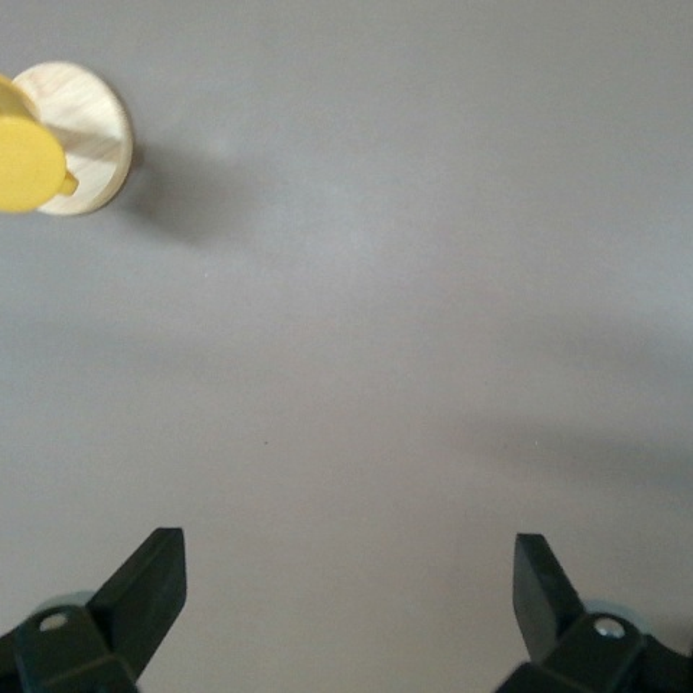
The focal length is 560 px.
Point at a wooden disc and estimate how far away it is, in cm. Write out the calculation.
Position in the image: (78, 107)
Edges: (63, 62), (93, 209)
Apparent size = sqrt((93 - 63)^2 + (209 - 62)^2) = 150 px
Actual size ≈ 12.9 cm
Depth = focal length * actual size / apparent size = 560 * 12.9 / 150 = 48.2 cm
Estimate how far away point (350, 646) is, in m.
0.536
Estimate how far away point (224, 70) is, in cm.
47.9
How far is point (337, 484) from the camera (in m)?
0.515
